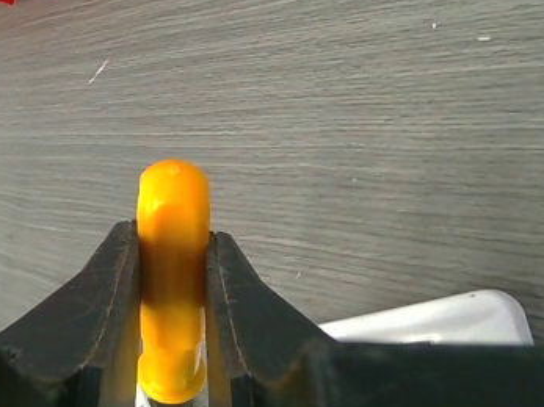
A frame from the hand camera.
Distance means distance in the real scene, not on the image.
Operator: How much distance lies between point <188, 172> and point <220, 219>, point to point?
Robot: roughly 19.2 cm
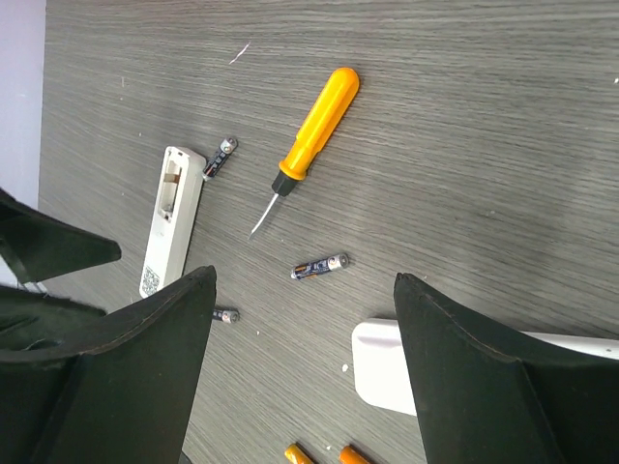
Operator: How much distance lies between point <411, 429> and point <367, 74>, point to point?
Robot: roughly 20.9 cm
